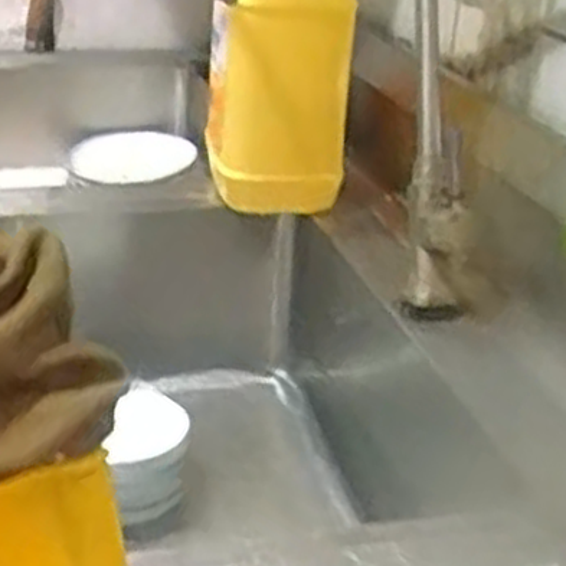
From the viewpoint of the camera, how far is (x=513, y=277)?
0.863m

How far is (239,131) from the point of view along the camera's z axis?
100.7 cm

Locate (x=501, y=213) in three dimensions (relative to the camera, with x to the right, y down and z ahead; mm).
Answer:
(176, -57, 879)

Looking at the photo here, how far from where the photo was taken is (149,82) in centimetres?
158.4

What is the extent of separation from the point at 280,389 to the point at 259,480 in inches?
5.23

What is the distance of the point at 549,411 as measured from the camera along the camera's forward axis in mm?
732

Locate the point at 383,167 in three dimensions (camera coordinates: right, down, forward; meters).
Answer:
(0.111, -0.128, 1.194)

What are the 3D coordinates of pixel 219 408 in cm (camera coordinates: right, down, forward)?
(-5.9, 11.5, 101.1)

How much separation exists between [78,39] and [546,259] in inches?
39.00

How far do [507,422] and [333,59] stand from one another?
0.409 m

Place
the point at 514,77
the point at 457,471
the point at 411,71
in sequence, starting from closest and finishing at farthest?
1. the point at 457,471
2. the point at 514,77
3. the point at 411,71

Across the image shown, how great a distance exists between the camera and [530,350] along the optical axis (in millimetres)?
782

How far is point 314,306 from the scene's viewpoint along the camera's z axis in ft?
3.545

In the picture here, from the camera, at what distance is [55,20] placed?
1.582 meters

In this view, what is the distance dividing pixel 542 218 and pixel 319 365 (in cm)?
34.1

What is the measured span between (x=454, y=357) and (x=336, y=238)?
239mm

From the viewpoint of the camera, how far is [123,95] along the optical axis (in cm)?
158.7

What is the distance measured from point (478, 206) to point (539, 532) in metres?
0.353

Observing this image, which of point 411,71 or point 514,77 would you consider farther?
point 411,71

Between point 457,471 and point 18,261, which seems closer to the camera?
point 18,261

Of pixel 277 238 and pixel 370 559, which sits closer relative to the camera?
pixel 370 559

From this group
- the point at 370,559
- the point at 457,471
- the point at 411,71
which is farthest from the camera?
the point at 411,71

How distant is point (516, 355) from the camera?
78.5 centimetres
